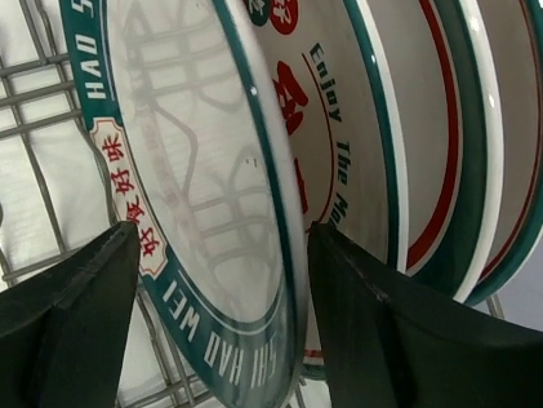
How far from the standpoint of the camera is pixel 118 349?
0.12m

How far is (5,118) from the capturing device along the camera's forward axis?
24.9 centimetres

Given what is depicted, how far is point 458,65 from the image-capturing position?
0.12 m

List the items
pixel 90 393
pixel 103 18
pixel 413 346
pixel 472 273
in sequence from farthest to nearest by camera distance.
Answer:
pixel 103 18 → pixel 472 273 → pixel 90 393 → pixel 413 346

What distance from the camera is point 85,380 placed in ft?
0.31

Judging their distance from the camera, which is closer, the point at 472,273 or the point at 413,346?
the point at 413,346

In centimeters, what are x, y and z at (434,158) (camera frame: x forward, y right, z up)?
(14.2, 4.4, 1.3)

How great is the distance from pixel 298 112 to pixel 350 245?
5.3 centimetres

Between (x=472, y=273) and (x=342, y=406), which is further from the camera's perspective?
(x=472, y=273)

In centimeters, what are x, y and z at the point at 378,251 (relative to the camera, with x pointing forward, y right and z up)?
(12.8, 2.6, -1.1)

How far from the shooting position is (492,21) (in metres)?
0.14

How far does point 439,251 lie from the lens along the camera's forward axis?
0.490ft

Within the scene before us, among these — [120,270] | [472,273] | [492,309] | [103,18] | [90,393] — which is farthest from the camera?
[492,309]

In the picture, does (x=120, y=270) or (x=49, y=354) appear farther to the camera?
(x=120, y=270)

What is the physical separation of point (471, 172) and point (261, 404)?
0.10 m

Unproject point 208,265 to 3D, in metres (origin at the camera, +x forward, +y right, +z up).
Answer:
(0.204, -0.025, -0.024)

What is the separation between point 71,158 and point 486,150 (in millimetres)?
209

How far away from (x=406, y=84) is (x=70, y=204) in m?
0.19

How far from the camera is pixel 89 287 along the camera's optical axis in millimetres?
96

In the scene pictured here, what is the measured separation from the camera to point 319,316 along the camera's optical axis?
0.13 metres

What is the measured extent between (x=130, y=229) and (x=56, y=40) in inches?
6.81

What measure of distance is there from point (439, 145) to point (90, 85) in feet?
0.56

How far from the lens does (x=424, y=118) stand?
0.14 metres
